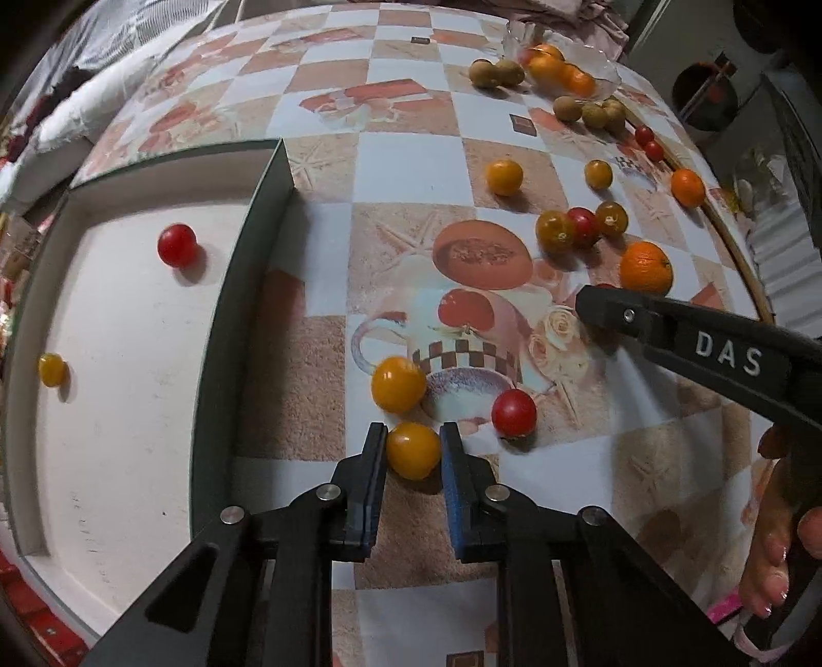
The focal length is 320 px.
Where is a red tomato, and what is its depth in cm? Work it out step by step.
Location: (515, 408)
Opposite edges: (512, 388), (515, 437)
Span in the image = √((515 − 512)² + (437 − 388)²) = 49 px
True span ≈ 2.0 cm
Depth = focal length × true span / span in the image = 320 × 2.0 / 49 = 13.1 cm
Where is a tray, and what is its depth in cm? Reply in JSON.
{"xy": [152, 438], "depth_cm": 10.9}
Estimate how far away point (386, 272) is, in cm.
14.5
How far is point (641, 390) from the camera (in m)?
0.146
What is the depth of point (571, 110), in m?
0.180
